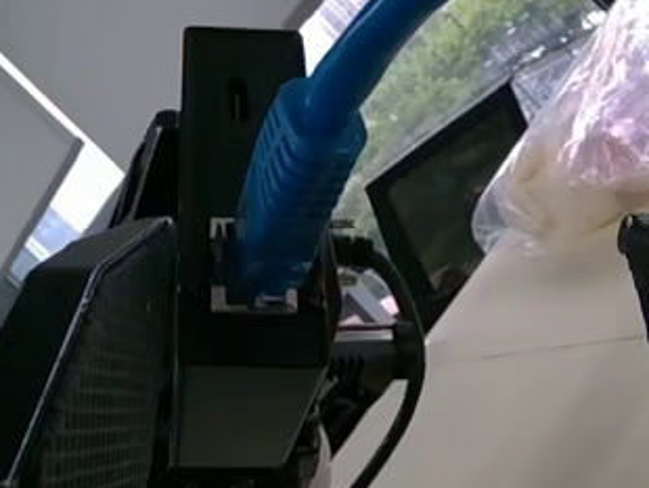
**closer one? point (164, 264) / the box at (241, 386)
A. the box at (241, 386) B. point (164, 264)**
B. point (164, 264)

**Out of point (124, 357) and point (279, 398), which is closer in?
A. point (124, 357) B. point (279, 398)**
A. point (124, 357)

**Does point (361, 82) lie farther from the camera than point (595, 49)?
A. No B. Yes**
A. No

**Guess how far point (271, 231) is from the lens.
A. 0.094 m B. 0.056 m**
A. 0.094 m

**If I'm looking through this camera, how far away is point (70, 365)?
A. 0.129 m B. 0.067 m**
B. 0.067 m

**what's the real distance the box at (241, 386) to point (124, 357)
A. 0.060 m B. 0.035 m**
B. 0.035 m

